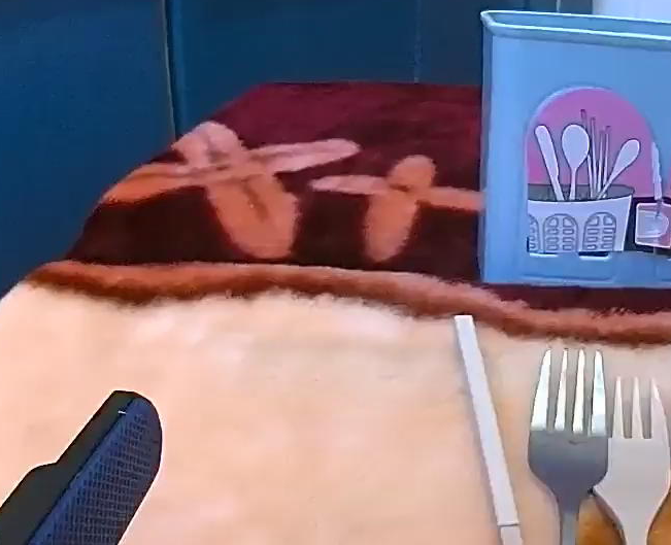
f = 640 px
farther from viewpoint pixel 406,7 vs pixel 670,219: pixel 406,7
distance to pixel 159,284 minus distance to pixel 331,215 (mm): -55
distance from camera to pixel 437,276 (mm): 269
